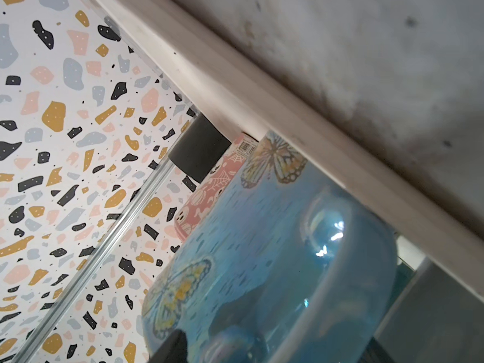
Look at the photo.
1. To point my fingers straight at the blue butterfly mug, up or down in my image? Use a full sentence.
The gripper, to aim squarely at the blue butterfly mug, must move in the image up.
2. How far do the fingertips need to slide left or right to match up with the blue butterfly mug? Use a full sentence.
In the left-right direction, the blue butterfly mug is displaced from the claw by 3 millimeters to the right.
